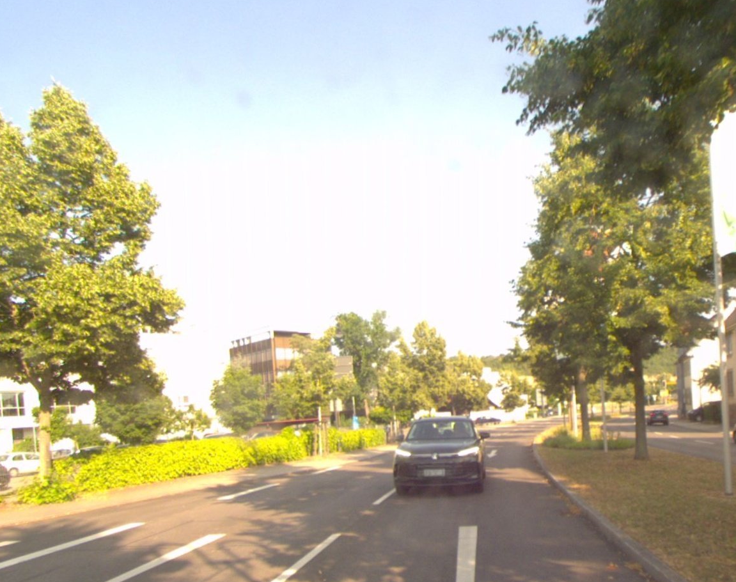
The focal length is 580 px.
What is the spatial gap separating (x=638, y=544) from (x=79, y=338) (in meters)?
10.5

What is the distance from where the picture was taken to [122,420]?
3874 centimetres

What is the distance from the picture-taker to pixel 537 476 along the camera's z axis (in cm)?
1453

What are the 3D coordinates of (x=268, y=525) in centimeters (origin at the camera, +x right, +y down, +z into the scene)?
(-165, 390, 957)

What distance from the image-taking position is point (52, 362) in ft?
41.1

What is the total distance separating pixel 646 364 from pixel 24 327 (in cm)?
1523

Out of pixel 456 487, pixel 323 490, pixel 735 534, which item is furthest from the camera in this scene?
pixel 323 490

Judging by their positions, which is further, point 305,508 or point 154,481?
point 154,481

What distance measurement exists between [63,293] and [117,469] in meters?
5.70

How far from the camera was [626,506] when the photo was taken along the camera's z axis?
8418 mm

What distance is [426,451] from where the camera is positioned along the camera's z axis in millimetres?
11258

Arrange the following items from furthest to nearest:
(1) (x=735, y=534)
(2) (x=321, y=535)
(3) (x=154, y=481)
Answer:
1. (3) (x=154, y=481)
2. (2) (x=321, y=535)
3. (1) (x=735, y=534)

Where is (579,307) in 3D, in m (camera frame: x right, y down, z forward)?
(4.88, 0.32, 12.95)

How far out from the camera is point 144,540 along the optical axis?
8.89m

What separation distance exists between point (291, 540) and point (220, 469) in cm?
1188

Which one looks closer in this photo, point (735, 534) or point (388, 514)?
point (735, 534)

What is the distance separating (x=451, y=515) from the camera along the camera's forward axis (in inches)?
365

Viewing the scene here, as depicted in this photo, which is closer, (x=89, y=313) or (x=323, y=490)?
(x=89, y=313)

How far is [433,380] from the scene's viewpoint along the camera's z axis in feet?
151

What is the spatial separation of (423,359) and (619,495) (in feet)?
123

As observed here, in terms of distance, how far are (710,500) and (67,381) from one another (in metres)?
14.5

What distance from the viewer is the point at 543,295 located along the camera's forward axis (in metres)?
15.1

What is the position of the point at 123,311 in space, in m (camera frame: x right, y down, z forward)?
(-5.42, 0.62, 14.76)
